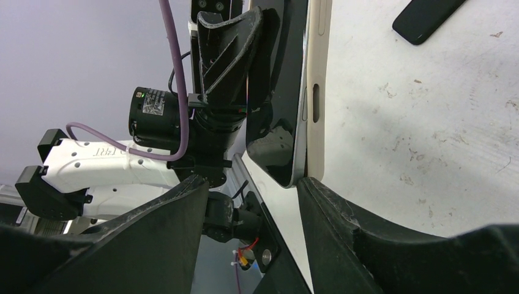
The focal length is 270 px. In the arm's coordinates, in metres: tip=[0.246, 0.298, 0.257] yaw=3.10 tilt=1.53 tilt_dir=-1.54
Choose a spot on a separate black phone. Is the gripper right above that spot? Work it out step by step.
Separate black phone: pixel (426, 13)
Where the gripper would land: (470, 245)
Error right in the image ~ 0.077 m, after correcting for the viewing angle (in raw pixels, the point is left of the landing spot)
Error up in the image ~ 0.304 m
Image right, in the arm's axes = (cos(yaw), sin(yaw)) = (cos(3.10), sin(3.10)) = (-0.999, 0.042)
Image up, in the arm's axes = (-sin(yaw), cos(yaw)) = (-0.042, -0.999)
Move = error right * image right + error up * image up = 0.077 * (-0.999, 0.042) + 0.304 * (-0.042, -0.999) = (-0.090, -0.300) m
New position = tip + move = (0.246, 0.298) + (-0.090, -0.300) = (0.156, -0.002) m
Distance to move = sqrt((-0.090)**2 + (-0.300)**2) = 0.313 m
Lined up (within 0.02 m)? 0.313 >= 0.02, so no
